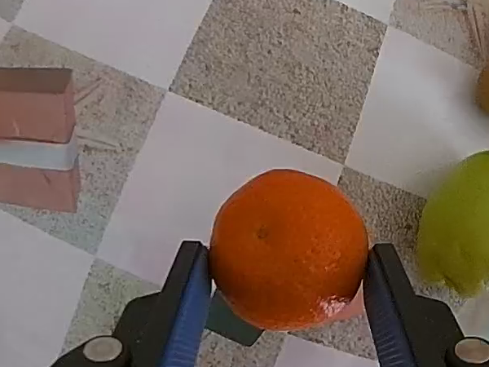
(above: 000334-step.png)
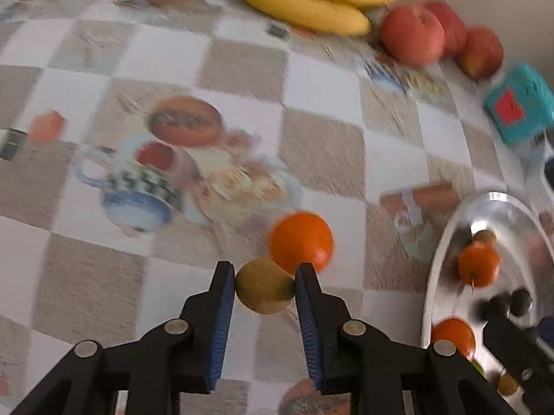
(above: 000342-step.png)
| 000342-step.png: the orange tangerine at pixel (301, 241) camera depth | 5.9 inches. |
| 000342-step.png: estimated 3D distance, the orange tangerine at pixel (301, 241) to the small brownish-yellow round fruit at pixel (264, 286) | 1.6 inches. |
